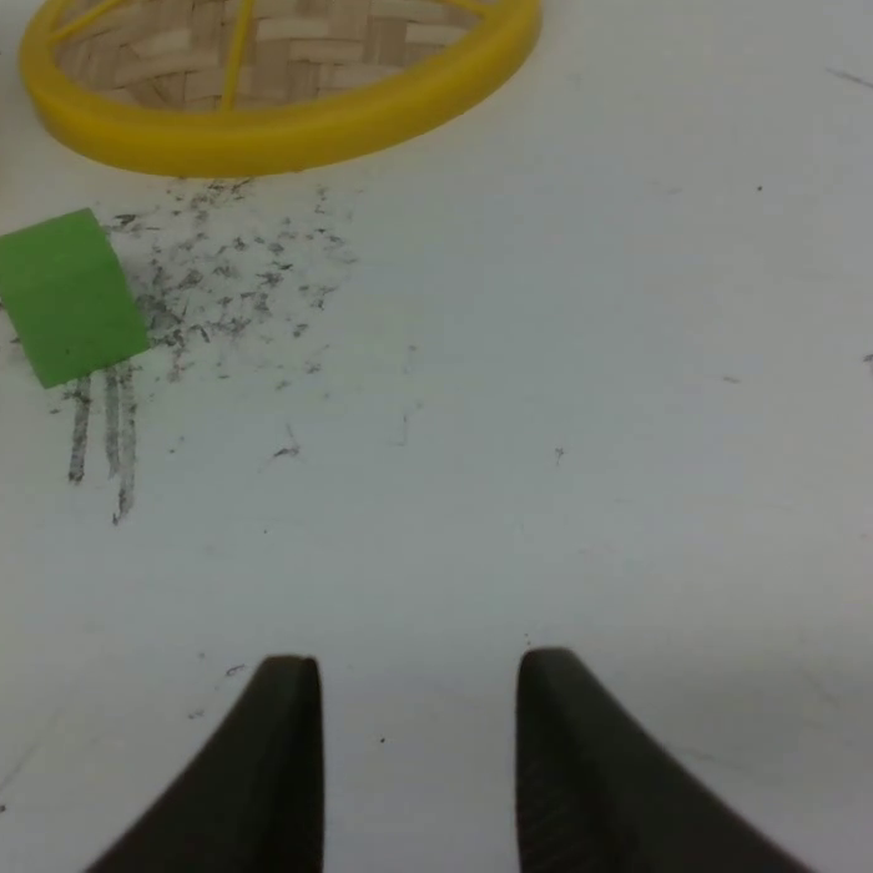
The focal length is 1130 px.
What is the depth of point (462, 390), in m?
0.315
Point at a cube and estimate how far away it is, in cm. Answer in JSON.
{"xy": [65, 297], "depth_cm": 32.5}
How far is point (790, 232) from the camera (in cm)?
34.6
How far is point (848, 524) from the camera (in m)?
0.264
